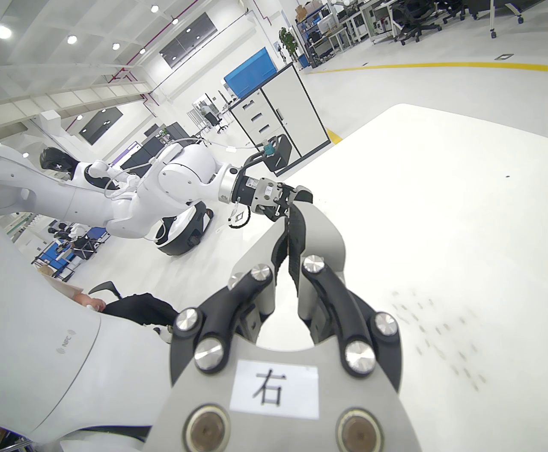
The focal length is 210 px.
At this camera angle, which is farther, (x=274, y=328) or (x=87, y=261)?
(x=87, y=261)

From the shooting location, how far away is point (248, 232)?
0.615 metres

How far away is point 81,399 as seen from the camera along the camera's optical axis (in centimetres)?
26.5

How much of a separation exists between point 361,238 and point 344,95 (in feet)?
12.819

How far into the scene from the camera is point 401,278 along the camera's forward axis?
0.277 m

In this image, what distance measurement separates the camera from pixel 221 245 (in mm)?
2127

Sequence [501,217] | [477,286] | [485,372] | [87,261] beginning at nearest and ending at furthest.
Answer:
[485,372] → [477,286] → [501,217] → [87,261]

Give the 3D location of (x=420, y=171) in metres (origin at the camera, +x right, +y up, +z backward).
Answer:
(0.266, 0.083, -0.382)

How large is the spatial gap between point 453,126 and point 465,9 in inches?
208.12

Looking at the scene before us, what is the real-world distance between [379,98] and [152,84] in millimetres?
6411

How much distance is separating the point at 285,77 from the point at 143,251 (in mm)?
3318

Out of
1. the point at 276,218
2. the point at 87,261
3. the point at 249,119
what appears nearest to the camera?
the point at 276,218

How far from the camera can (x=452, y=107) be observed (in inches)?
66.21

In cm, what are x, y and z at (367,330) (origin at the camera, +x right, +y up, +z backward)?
(2.9, -3.8, -6.7)

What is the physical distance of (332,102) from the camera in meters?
3.575

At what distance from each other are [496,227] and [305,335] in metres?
0.295

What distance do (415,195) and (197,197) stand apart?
0.395 meters

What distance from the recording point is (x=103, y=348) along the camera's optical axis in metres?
0.325

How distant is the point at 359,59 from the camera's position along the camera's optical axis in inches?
182.21

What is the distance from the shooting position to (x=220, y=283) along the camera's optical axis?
1725mm

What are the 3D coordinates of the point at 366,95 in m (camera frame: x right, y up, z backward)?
(1.284, 1.778, -2.978)

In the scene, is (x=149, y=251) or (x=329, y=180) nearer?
(x=329, y=180)

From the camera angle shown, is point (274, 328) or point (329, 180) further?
point (329, 180)
